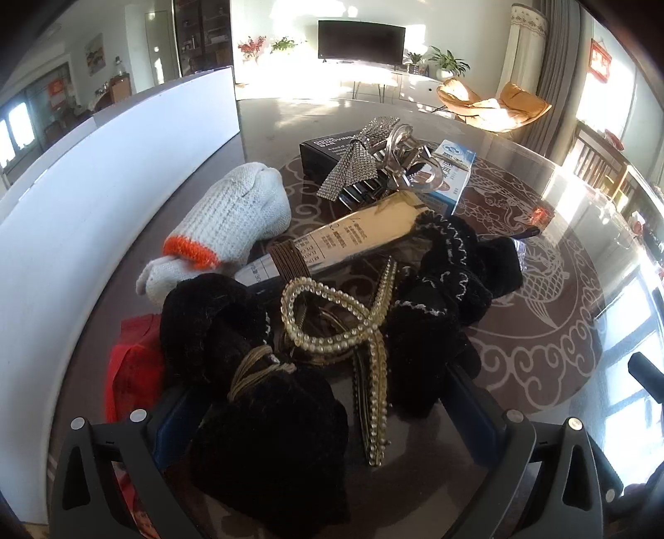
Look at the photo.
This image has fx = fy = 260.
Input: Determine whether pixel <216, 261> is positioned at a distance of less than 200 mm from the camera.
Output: Yes
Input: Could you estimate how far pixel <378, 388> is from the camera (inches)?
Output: Roughly 3.5 in
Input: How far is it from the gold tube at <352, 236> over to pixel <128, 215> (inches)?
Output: Roughly 6.9 in
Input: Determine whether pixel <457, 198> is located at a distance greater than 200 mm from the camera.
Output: No
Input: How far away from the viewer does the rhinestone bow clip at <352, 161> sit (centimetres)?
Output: Roughly 14.4 cm
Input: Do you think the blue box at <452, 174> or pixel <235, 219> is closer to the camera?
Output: Pixel <235, 219>
